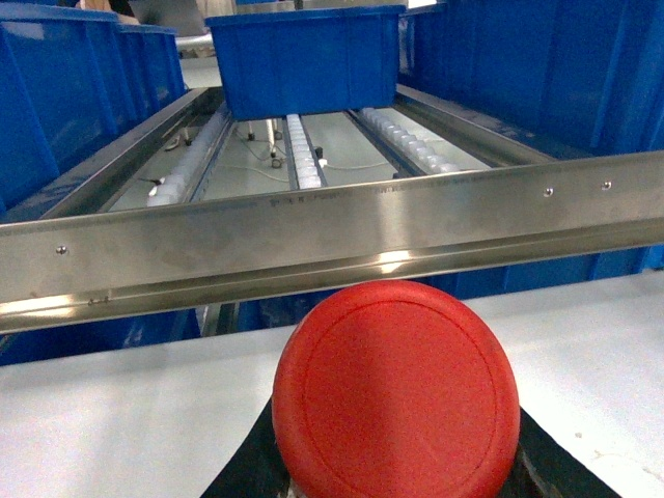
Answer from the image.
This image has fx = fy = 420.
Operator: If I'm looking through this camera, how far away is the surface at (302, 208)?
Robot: 342 mm
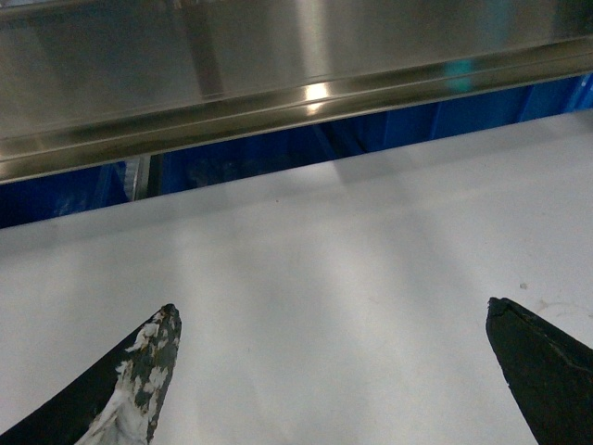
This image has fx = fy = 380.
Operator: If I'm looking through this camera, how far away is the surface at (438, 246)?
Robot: 308 mm
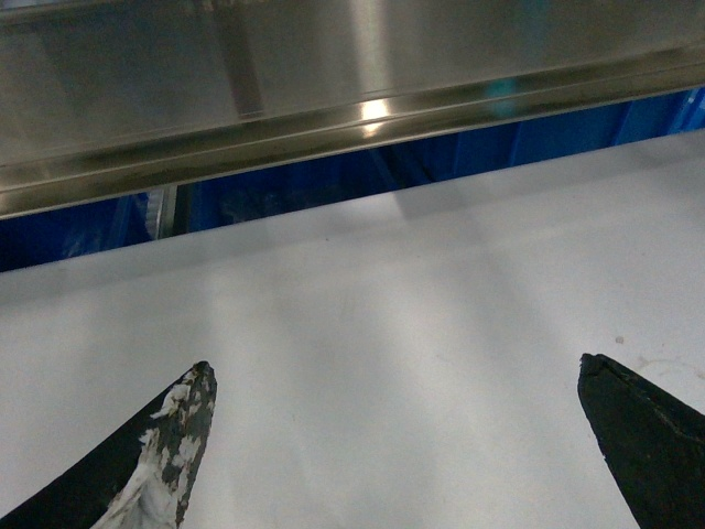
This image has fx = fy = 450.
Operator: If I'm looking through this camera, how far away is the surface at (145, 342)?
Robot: 291 mm
